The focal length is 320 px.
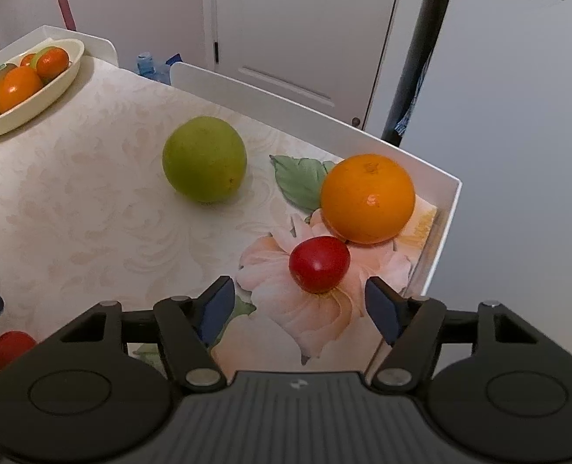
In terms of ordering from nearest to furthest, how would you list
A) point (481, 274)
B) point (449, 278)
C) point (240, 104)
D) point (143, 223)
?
point (143, 223), point (240, 104), point (481, 274), point (449, 278)

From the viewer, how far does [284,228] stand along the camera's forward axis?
0.679ft

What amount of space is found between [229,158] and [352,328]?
4.73 inches

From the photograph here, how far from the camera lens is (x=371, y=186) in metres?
0.177

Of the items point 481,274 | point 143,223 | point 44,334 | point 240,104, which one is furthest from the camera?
point 481,274

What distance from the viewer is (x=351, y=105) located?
1.173m

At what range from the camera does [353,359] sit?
161mm

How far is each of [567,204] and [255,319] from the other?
285mm

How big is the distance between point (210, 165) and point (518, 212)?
27.8 centimetres

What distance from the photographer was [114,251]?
0.188 m

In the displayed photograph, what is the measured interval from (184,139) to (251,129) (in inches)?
3.10

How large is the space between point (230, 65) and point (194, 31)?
239mm

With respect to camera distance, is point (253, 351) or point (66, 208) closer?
point (253, 351)

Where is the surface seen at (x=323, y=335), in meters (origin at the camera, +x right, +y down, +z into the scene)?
(0.020, 0.056, 0.169)

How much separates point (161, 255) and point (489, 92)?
26.2cm

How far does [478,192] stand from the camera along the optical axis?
0.880ft

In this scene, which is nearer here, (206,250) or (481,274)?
(206,250)

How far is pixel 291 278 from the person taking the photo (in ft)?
0.615

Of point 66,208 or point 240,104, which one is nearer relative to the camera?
point 66,208

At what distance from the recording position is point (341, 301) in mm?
180

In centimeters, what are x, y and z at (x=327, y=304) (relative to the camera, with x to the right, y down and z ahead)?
(2.3, 4.1, 17.9)

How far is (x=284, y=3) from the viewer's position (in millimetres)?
973

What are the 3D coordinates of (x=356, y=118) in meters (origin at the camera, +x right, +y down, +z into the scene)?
(0.275, -0.443, 1.206)
